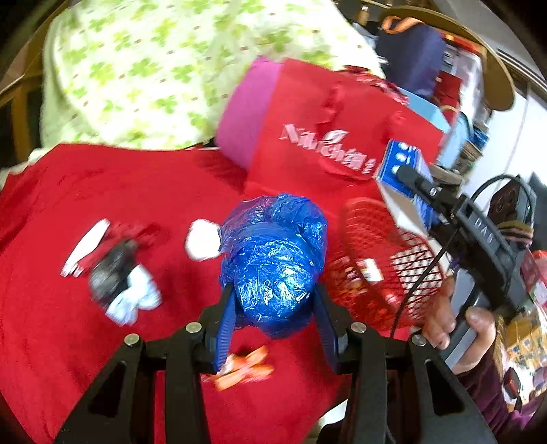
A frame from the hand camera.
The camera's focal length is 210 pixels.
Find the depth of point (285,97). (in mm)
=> Approx. 337 millimetres
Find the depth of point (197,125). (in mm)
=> Approx. 749 millimetres
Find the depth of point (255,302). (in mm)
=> Approx. 105 millimetres
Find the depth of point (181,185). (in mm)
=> Approx. 471 millimetres
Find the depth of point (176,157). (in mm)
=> Approx. 584 millimetres
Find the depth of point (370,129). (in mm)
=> Approx. 317 millimetres
